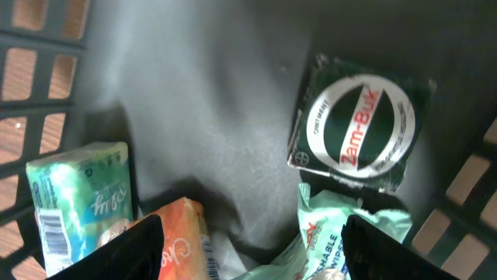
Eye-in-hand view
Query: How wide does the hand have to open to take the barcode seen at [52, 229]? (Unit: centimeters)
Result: About 1.4 cm
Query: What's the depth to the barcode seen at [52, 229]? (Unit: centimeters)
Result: About 13.9 cm
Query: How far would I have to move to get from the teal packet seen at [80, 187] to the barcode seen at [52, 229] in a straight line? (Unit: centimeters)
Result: About 3.0 cm
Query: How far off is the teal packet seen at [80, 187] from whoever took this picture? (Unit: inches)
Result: About 5.4 in
